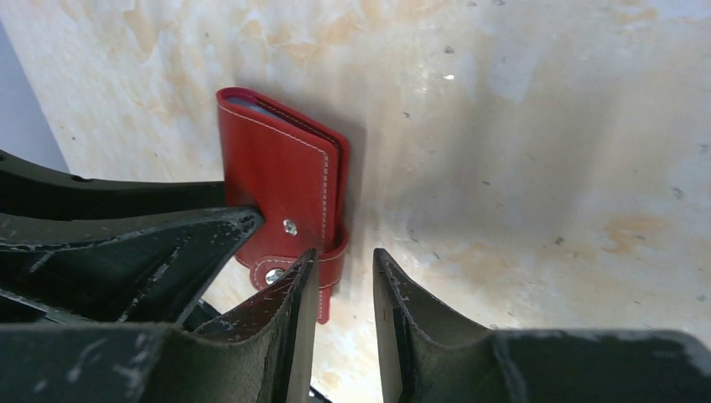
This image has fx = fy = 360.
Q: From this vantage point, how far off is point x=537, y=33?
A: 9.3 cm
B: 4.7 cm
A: A: 9.3 cm
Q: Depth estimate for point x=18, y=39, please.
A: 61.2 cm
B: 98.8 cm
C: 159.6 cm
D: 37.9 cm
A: D: 37.9 cm
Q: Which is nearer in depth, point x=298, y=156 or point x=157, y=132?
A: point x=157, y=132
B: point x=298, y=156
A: B: point x=298, y=156
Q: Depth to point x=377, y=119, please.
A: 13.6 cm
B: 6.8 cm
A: A: 13.6 cm
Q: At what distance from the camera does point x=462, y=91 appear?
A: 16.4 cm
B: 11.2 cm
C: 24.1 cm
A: B: 11.2 cm
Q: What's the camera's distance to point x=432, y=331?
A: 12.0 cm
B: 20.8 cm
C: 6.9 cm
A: C: 6.9 cm
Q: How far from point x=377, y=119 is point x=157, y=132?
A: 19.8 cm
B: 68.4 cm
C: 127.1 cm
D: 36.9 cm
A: A: 19.8 cm
